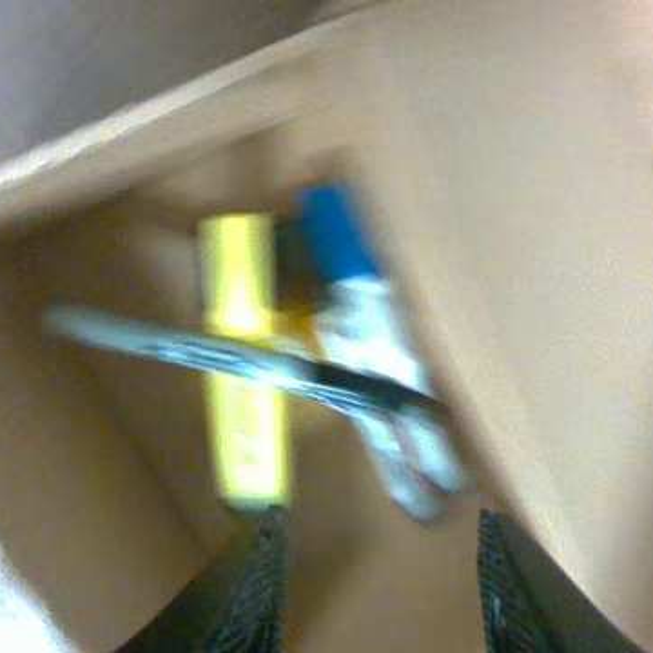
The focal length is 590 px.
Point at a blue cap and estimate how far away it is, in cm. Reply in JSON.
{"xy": [331, 220], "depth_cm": 25.0}
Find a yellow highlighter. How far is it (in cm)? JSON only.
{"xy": [247, 405], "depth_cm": 23.1}
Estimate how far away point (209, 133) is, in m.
0.209
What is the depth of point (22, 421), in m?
0.190
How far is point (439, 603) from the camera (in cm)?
30.1
